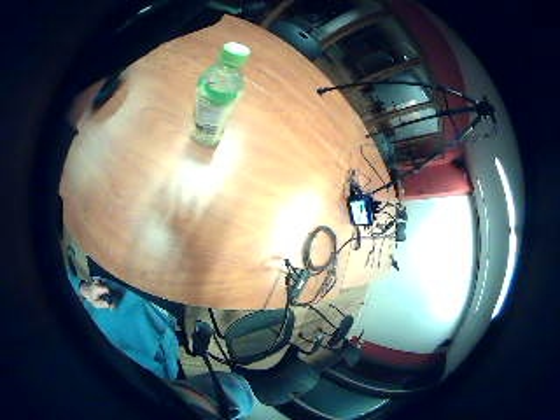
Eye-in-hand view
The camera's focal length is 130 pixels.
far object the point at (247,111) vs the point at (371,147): The point at (371,147)
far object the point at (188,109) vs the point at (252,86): The point at (252,86)
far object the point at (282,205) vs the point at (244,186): The point at (282,205)
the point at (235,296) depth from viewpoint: 0.26 metres
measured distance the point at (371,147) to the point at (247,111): 0.84 metres
